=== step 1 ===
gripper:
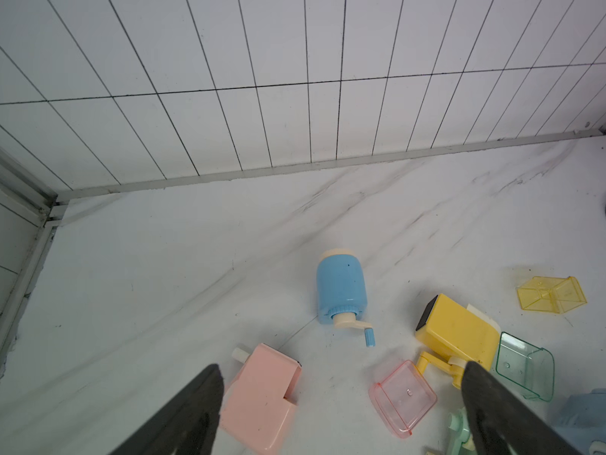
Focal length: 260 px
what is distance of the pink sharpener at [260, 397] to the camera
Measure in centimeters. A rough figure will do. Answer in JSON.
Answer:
{"value_cm": 24}
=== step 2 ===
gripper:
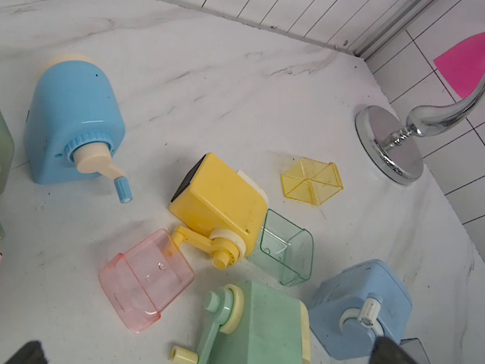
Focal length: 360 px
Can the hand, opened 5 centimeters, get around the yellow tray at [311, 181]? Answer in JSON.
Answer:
{"value": false}
